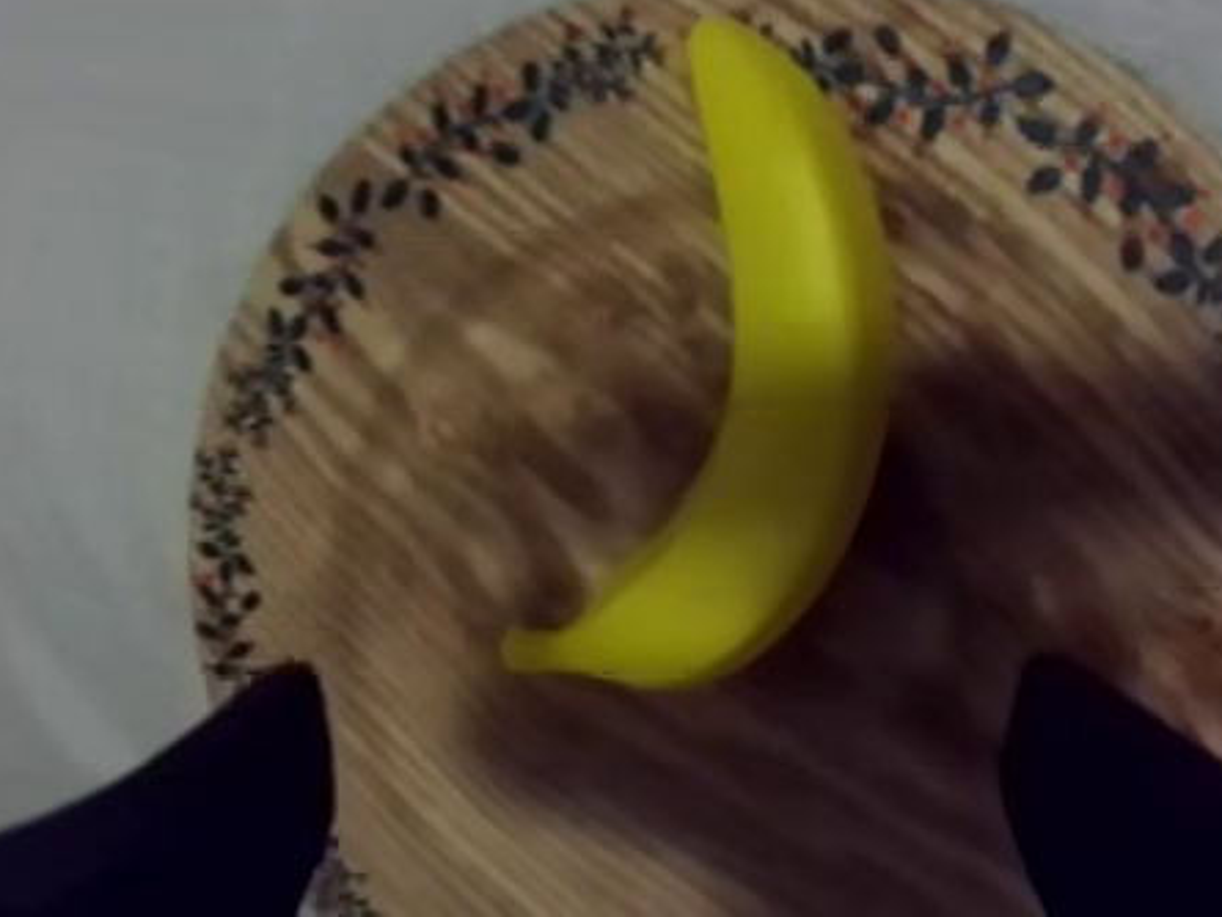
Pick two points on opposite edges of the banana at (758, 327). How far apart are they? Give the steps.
Actual size ≈ 13.9 cm
Opposite edges: (650, 686), (828, 98)
Apparent size = √((828 − 650)² + (686 − 98)²) = 614 px
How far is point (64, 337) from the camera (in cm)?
34.0
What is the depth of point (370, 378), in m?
0.282
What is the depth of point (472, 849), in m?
0.295
